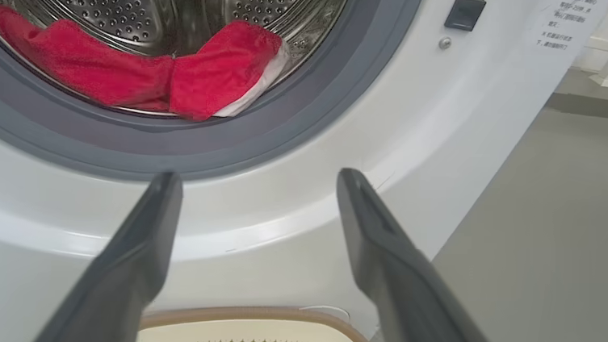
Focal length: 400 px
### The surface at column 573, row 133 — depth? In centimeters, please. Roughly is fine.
137 centimeters

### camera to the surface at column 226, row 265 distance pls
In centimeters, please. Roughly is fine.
39 centimeters

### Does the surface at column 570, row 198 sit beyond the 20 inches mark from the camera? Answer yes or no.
yes

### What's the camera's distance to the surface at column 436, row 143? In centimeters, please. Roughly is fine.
32 centimeters

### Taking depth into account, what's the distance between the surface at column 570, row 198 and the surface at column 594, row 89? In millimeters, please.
574 millimeters

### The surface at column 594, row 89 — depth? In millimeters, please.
1457 millimeters

